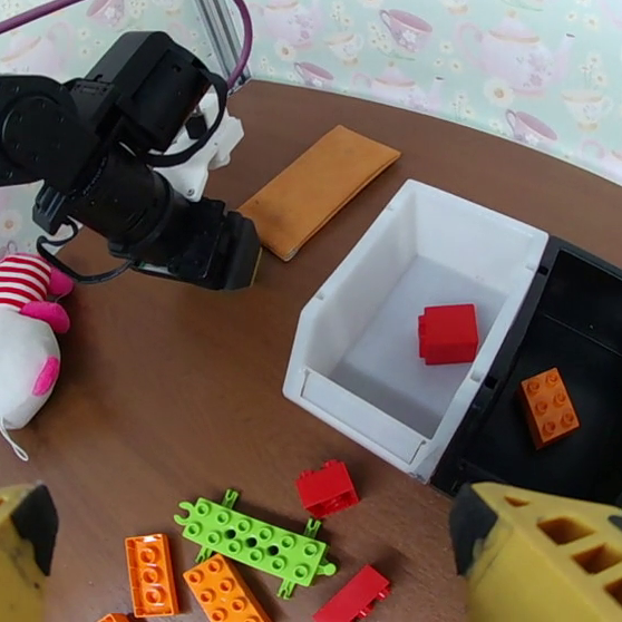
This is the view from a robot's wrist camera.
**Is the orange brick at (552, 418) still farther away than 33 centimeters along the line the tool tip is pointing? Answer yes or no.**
No

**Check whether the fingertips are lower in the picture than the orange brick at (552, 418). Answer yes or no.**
Yes

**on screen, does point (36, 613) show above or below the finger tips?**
Below

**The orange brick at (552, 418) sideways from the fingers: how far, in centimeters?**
19.1 centimeters to the right

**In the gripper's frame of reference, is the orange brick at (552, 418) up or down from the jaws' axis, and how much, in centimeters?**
11.2 centimeters down

